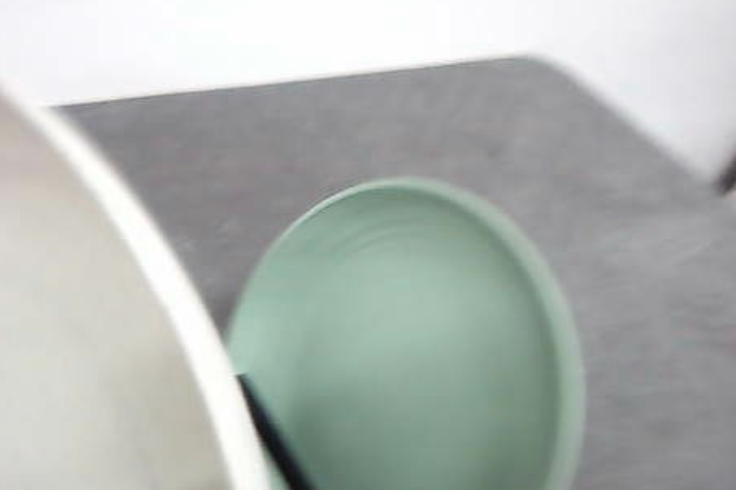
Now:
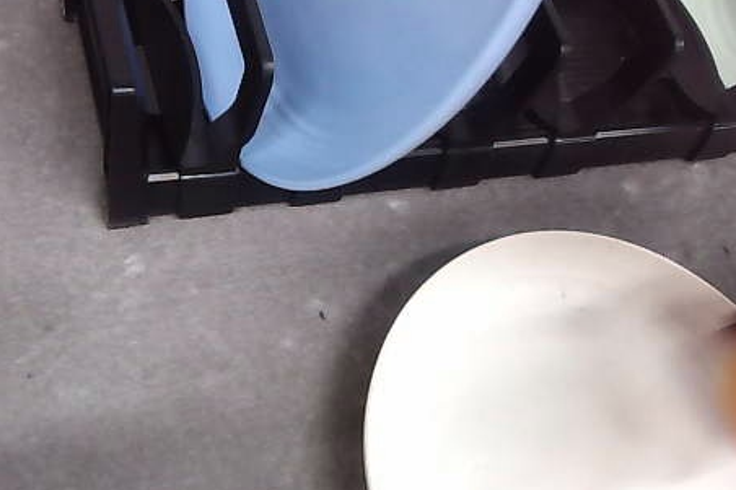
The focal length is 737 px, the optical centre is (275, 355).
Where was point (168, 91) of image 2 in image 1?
out of view
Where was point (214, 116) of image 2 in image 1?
out of view
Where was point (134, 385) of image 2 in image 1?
out of view
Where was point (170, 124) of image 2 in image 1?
out of view
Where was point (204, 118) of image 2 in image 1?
out of view
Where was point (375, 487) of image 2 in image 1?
out of view
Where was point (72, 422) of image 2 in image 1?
out of view
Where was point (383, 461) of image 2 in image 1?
out of view
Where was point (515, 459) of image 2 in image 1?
out of view
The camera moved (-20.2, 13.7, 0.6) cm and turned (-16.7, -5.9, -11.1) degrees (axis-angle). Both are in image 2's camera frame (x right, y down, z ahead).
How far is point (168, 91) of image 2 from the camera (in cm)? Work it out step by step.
Same point in image 1: out of view, so can't triangulate
Depth by eye ≈ 31.2 cm
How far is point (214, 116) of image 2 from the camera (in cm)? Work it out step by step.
Same point in image 1: out of view, so can't triangulate
Depth by eye ≈ 31.4 cm
